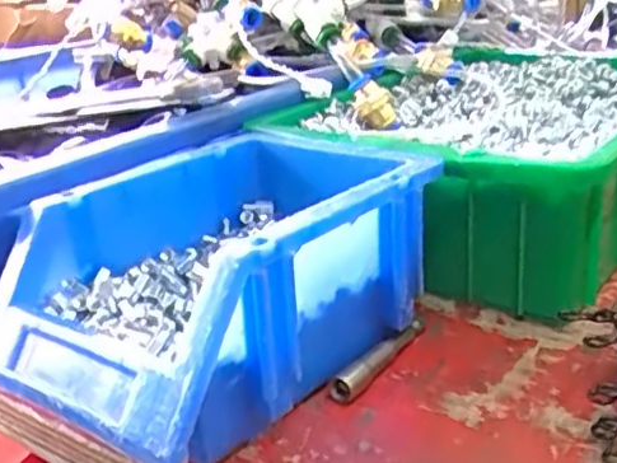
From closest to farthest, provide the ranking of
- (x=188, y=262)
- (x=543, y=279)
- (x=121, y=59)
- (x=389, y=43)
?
(x=188, y=262), (x=543, y=279), (x=389, y=43), (x=121, y=59)

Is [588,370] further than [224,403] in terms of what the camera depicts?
Yes

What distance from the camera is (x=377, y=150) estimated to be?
32.4 cm

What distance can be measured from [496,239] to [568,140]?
0.223 ft

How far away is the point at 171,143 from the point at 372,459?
17.3cm

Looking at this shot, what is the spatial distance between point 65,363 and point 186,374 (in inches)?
2.17

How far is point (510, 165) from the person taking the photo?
0.303m

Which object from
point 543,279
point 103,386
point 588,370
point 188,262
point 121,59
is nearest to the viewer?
point 103,386

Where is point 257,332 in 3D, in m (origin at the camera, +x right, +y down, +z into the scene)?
(-0.016, 0.031, 0.244)

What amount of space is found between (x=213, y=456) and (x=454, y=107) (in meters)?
0.256

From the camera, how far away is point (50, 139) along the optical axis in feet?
1.483

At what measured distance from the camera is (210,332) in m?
0.227

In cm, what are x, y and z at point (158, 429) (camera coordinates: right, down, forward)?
(-4.2, 5.6, 22.6)

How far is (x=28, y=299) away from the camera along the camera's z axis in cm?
28.8

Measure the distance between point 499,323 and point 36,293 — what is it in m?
0.185

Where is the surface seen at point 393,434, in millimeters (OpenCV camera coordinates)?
(29, 69, 266)

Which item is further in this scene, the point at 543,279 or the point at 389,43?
the point at 389,43

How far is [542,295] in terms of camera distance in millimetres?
369

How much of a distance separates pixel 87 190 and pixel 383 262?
116 millimetres

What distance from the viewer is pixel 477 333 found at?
1.081ft

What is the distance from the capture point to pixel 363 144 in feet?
1.087

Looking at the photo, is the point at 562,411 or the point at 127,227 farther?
the point at 127,227

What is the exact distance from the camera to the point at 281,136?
1.186 ft
